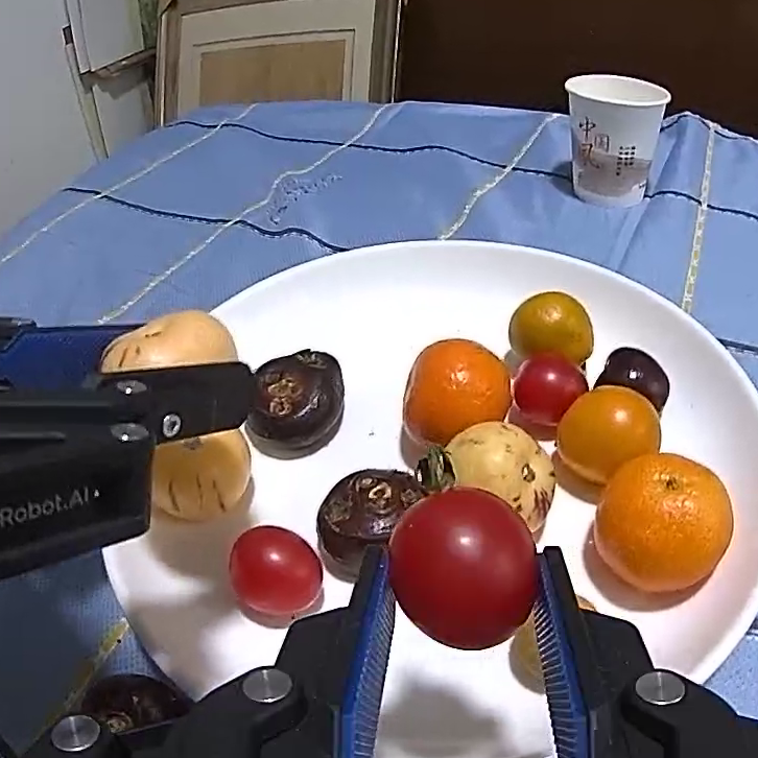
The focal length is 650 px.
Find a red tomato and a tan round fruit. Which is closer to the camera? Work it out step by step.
Red tomato: at (463, 557), depth ≈ 10.7 cm
Tan round fruit: at (173, 339), depth ≈ 16.0 cm
Comparison: 10.7 < 16.0
Closer: red tomato
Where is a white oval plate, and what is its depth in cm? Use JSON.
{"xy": [457, 721], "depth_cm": 17.6}
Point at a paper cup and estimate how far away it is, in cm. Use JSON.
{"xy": [614, 113], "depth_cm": 38.2}
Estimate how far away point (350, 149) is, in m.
0.513
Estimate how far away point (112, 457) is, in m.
0.092
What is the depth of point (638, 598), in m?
0.207
